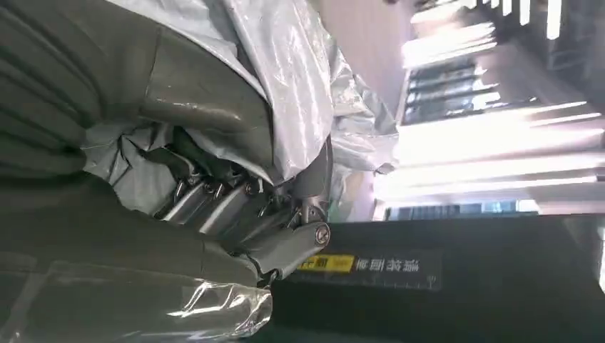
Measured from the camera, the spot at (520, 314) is 0.225 m away.
